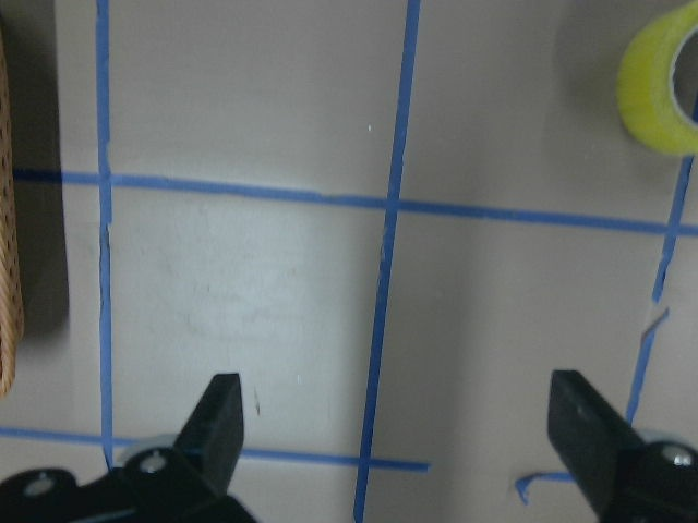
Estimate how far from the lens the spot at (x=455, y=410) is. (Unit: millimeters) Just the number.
470

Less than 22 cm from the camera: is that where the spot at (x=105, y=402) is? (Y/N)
N

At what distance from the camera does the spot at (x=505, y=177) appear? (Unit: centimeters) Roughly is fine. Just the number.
42

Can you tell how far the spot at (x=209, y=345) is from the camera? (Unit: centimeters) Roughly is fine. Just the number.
46

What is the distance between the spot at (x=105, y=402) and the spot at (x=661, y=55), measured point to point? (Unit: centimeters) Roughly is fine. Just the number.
54

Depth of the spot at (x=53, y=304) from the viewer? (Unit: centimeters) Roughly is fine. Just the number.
45

